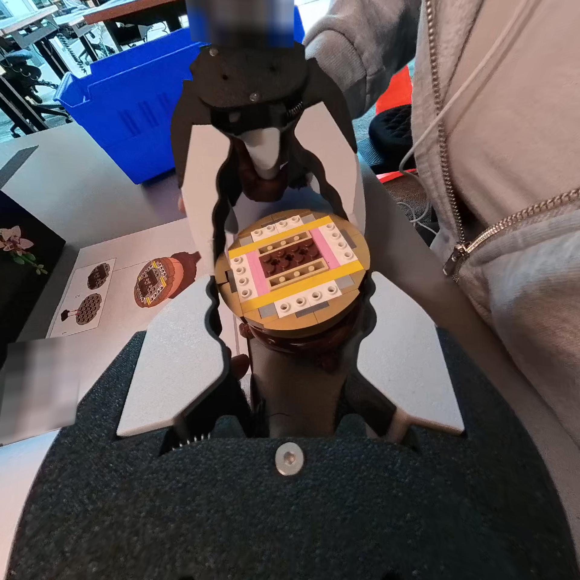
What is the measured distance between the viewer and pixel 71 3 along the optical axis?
3384 mm

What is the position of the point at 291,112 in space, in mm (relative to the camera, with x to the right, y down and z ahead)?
(1, -116, 159)

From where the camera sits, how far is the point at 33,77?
244.0cm

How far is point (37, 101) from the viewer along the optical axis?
261.5 centimetres

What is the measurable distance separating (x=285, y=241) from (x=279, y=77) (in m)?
0.10

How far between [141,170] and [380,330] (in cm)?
36.6

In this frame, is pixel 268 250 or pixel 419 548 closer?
pixel 419 548

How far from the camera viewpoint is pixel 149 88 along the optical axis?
0.26 meters

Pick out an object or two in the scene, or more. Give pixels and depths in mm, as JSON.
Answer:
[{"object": "open instruction booklet", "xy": [125, 282], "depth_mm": 237}, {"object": "round lego model", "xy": [291, 270], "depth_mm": 126}, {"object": "blue bin", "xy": [131, 103], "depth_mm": 267}]

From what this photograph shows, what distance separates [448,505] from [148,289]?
0.808 feet

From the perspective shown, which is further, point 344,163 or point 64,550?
point 344,163

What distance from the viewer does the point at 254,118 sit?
15.9 centimetres

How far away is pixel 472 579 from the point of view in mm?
36

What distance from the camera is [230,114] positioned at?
0.500 feet

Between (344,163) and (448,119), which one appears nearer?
(344,163)

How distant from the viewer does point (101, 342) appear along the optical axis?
0.660 feet

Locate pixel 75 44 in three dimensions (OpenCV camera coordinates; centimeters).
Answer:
(-290.8, -333.1, 330.7)

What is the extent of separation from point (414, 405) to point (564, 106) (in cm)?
14.8
